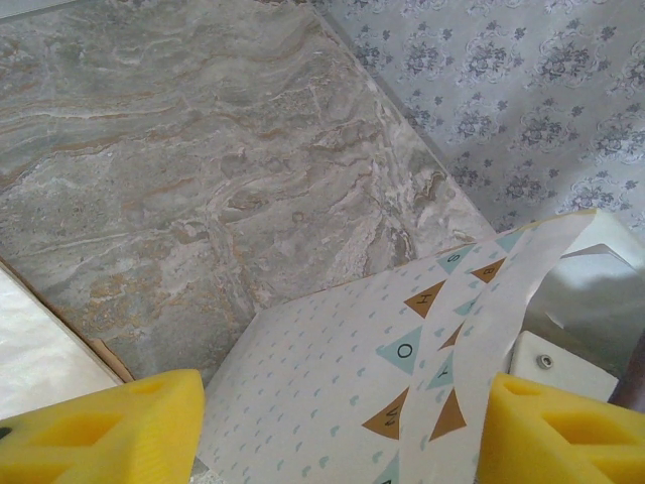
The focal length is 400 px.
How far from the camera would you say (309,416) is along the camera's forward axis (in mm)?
156

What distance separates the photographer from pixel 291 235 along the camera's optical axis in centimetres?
37.8

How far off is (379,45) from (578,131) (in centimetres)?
28.8

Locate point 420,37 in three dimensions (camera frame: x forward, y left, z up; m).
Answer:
(0.524, -0.125, 0.273)

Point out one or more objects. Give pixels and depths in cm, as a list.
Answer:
- marble-patterned table (203, 182): 34.8 cm

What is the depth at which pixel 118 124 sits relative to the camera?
32.5 centimetres

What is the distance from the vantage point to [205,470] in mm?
278

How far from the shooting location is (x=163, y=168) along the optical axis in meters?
0.334

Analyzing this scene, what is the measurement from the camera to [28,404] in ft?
0.719

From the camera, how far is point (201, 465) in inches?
10.93

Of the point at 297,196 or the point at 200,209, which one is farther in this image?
the point at 297,196

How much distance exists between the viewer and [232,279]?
1.097 ft

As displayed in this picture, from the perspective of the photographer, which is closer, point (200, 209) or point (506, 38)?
point (200, 209)

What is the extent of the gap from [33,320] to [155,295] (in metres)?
0.080

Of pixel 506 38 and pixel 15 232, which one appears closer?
pixel 15 232

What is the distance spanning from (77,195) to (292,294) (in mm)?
188

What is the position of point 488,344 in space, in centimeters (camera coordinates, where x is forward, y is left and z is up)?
(9.9, -4.1, -2.6)
